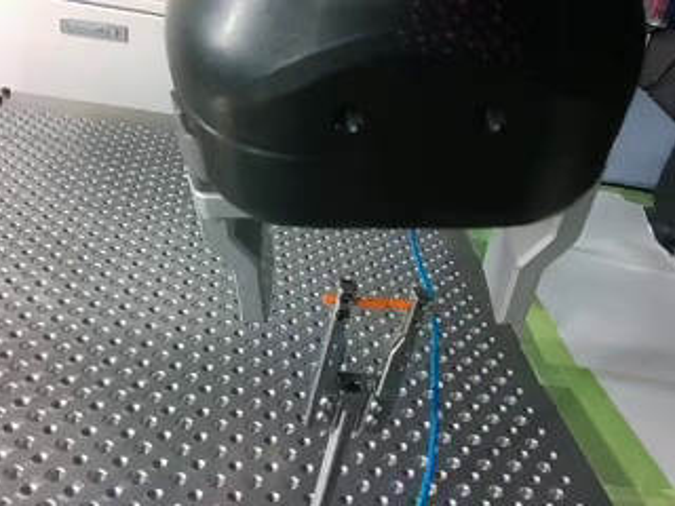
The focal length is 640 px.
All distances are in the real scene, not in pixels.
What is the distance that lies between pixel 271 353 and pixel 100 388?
4.51 inches

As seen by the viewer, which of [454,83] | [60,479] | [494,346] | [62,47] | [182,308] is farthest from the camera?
[62,47]

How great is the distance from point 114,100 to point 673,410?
0.751 meters

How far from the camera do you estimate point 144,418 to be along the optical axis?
0.367 metres

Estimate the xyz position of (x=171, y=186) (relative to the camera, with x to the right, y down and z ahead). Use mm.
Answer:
(-165, -66, 641)

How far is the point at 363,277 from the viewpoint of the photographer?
21.95 inches

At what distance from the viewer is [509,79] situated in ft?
0.243

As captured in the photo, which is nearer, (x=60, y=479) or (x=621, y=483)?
(x=60, y=479)

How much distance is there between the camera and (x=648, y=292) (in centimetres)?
67.9

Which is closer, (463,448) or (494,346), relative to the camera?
(463,448)

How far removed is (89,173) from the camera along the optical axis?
630 millimetres

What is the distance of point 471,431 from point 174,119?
572mm

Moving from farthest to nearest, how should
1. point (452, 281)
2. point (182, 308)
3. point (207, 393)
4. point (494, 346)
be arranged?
point (452, 281)
point (494, 346)
point (182, 308)
point (207, 393)

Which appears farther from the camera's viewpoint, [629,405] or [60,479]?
[629,405]

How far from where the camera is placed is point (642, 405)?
47.5cm

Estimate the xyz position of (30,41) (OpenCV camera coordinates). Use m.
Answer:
(-0.394, -0.272, 0.835)

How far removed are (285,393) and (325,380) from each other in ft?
0.615

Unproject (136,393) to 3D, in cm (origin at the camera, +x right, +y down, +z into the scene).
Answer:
(-12.0, 8.4, 38.2)

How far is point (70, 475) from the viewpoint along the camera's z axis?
323mm

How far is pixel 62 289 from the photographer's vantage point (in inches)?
17.98

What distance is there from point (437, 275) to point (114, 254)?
0.280m

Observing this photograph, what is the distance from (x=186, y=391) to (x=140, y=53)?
59.9 cm

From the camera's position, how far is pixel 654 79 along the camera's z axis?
125.9 centimetres
